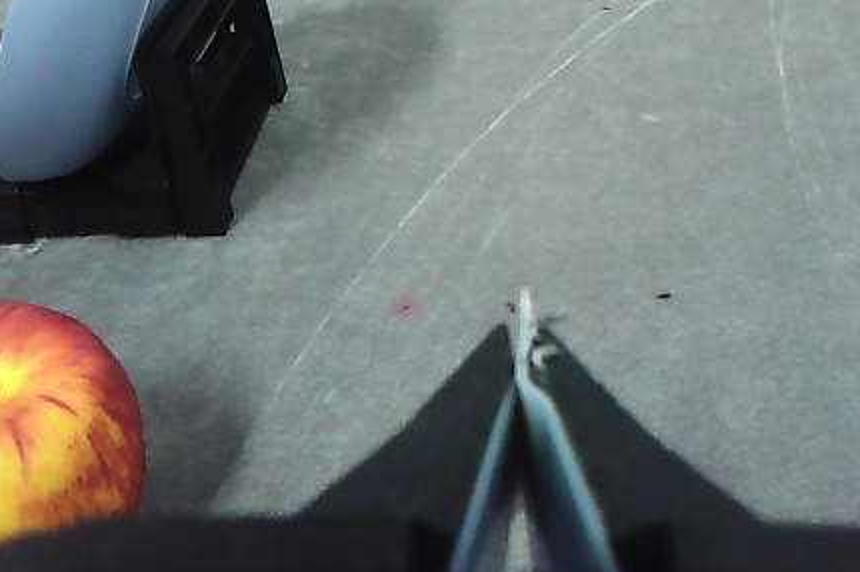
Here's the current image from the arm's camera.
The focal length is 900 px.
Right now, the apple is 13.5 cm from the gripper tips.
